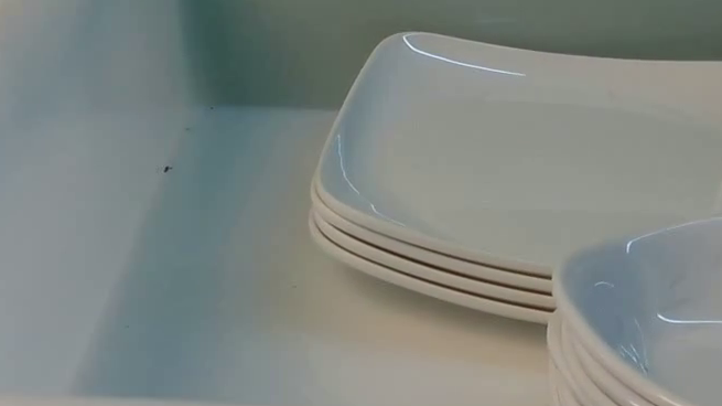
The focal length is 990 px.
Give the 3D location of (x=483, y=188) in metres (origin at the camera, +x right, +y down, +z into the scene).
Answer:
(0.057, -0.007, 0.469)

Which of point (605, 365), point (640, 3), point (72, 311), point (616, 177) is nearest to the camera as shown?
point (605, 365)

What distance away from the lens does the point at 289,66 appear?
0.608 m

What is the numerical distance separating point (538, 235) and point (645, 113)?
0.453 feet

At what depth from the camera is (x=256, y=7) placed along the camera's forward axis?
1.950ft

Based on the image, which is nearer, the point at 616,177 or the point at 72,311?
the point at 72,311

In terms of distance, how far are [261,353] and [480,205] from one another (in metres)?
0.127

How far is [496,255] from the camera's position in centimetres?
38.8

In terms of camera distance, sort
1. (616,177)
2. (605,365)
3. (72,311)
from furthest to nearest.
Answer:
(616,177) > (72,311) > (605,365)

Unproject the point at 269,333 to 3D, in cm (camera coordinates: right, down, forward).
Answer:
(-3.8, 5.4, 40.5)

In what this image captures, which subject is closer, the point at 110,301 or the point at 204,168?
the point at 110,301

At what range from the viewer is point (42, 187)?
0.352 m

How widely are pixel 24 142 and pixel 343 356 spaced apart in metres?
0.146

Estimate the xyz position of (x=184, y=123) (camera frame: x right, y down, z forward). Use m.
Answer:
(-0.101, -0.046, 0.574)

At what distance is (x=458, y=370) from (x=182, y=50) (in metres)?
0.278

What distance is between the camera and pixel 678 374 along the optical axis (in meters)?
0.315

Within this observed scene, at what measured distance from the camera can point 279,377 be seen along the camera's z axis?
1.243 ft

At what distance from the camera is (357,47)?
602mm

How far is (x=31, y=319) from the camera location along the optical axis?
1.112ft

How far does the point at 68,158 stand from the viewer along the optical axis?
0.379 m

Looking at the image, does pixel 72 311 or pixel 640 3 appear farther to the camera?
pixel 640 3

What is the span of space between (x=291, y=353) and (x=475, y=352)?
0.074 meters

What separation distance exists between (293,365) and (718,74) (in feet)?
1.017
